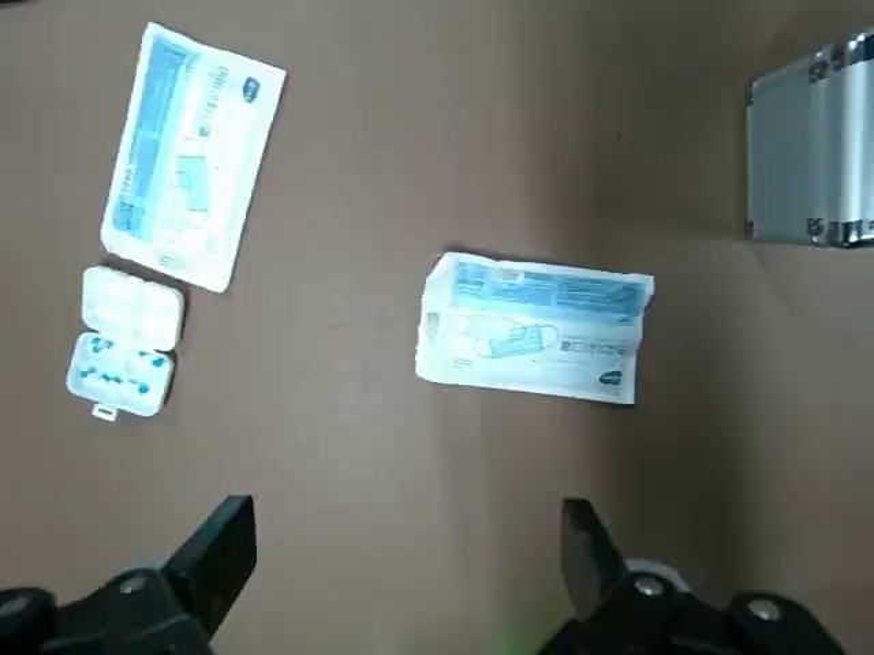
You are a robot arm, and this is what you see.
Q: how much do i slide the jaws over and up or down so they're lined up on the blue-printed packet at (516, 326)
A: Right: 84 mm; up: 7 mm
